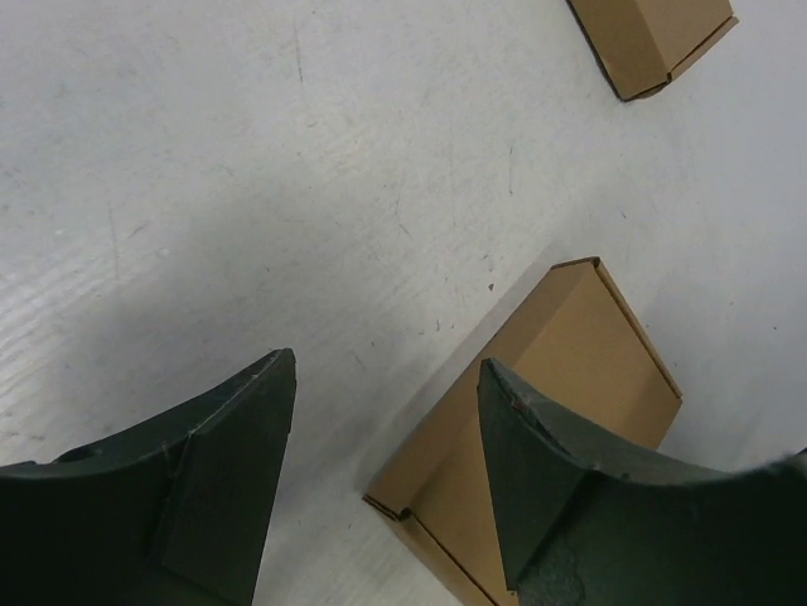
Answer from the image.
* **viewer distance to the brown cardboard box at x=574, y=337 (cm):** 19.4
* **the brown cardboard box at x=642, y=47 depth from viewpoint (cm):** 23.0
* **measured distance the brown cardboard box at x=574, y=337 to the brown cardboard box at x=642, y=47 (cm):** 14.6
